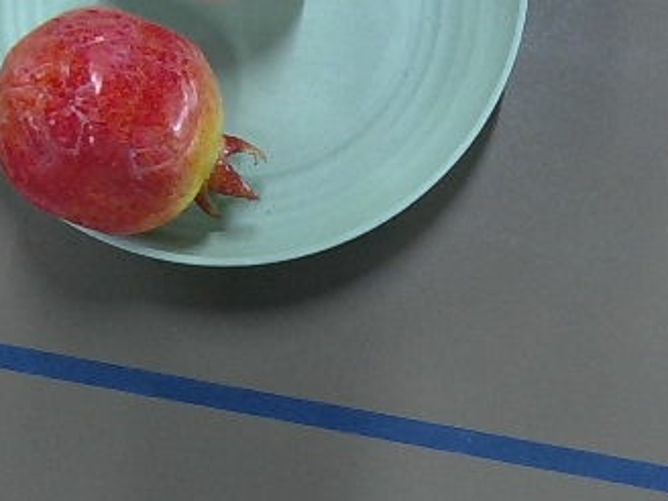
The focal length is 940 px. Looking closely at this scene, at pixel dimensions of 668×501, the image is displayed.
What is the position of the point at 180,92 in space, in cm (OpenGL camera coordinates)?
(-5.2, 5.3, -32.5)

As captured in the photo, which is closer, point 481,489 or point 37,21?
point 481,489

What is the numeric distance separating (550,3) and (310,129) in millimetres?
113

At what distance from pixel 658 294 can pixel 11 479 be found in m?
0.272

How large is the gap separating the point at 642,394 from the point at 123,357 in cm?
21.1

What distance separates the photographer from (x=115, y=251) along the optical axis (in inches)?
15.32

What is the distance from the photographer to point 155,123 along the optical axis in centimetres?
31.8

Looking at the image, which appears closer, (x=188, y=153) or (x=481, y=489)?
(x=188, y=153)

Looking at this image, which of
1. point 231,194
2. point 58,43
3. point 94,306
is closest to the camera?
point 58,43

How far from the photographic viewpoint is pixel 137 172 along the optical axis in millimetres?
321

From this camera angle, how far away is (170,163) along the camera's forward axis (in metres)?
0.324

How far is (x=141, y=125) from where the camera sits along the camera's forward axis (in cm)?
31.6

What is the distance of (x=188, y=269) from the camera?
386mm

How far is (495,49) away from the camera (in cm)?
37.1

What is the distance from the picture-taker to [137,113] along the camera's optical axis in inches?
12.42

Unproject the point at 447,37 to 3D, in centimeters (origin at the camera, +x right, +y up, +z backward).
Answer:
(4.6, 8.6, -38.6)

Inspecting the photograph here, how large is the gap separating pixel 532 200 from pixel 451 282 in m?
0.047

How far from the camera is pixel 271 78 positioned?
39.2cm

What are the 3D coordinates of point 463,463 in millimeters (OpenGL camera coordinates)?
(52, -86, -371)

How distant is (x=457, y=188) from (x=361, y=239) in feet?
0.146

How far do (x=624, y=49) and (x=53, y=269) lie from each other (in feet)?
0.824

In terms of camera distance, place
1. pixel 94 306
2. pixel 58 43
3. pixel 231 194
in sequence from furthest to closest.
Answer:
pixel 94 306 > pixel 231 194 > pixel 58 43

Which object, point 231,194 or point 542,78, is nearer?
point 231,194
